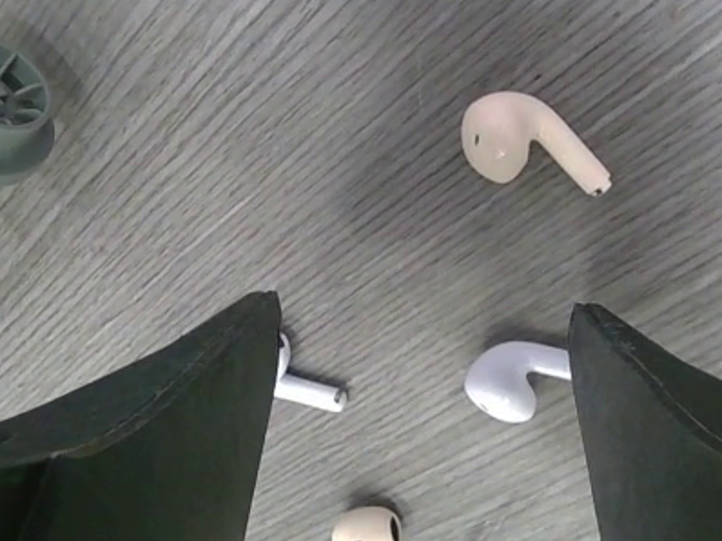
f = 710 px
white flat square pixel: no white flat square in this image
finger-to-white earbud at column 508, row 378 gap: 1.1 inches
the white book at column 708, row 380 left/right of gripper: not visible
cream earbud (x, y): column 521, row 142
